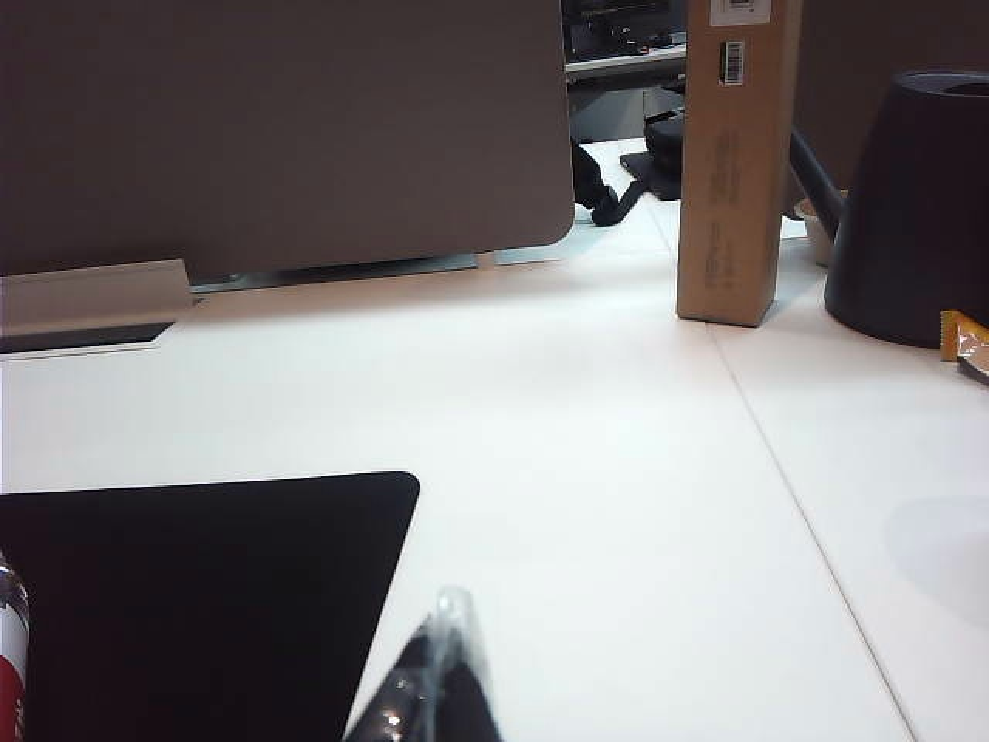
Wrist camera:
After a 26 centimeters push forward along its pointing axis, is the end effector still shy of the bottle near (10,648)? (Y/N)

N

In gripper terms, how much left/right and up/down until the tool tip points at the bottle near (10,648)?

Needs 20.3 centimeters left and 17.4 centimeters down to point at the bottle near (10,648).

